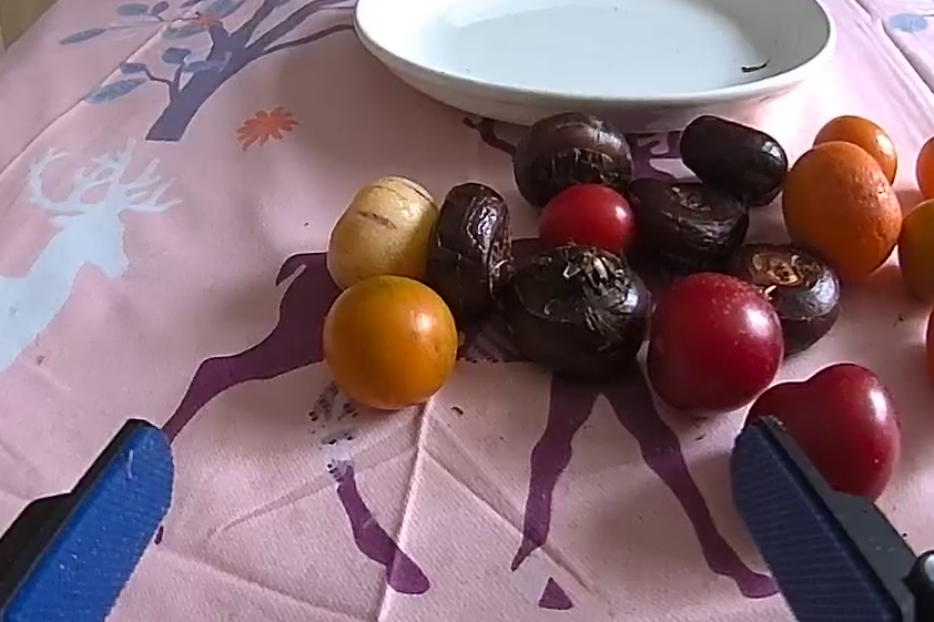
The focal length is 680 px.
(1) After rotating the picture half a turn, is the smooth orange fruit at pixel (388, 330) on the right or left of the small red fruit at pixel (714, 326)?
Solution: right
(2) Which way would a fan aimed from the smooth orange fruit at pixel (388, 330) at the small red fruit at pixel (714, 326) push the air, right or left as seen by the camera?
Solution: right
